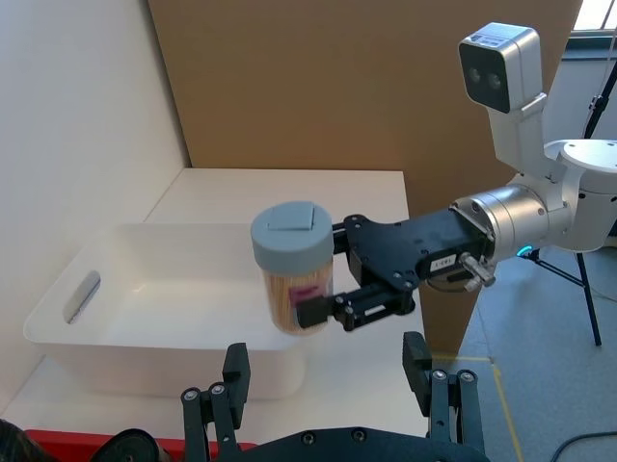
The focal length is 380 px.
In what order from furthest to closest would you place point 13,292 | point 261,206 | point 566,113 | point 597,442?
point 566,113 → point 597,442 → point 261,206 → point 13,292

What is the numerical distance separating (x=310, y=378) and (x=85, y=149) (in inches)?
18.41

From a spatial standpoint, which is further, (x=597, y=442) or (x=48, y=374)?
(x=597, y=442)

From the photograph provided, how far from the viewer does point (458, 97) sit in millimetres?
728

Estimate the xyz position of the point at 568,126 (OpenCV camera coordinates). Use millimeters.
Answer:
(1270, -489, 1853)

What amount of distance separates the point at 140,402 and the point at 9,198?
28.6cm

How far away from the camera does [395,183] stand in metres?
0.790

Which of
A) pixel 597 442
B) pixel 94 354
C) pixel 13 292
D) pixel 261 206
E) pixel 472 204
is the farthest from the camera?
pixel 597 442

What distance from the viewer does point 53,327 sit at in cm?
43.0

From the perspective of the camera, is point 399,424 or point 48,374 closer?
point 399,424

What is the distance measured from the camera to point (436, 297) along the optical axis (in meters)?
1.019

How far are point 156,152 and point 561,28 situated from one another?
0.778 metres

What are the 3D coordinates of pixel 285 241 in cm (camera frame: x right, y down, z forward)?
(-1.4, 0.9, 22.7)

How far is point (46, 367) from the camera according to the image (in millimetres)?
489

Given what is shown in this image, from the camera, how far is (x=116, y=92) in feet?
2.095

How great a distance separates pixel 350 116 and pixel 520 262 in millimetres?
1124

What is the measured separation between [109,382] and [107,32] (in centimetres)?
53.3

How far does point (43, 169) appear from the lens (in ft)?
1.620

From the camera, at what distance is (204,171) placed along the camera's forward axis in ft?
2.873

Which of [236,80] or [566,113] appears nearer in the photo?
[236,80]

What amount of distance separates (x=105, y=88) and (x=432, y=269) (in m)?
0.595

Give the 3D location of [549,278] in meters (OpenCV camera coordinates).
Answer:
(0.915, 0.202, 1.439)

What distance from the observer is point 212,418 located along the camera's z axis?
6.35 inches
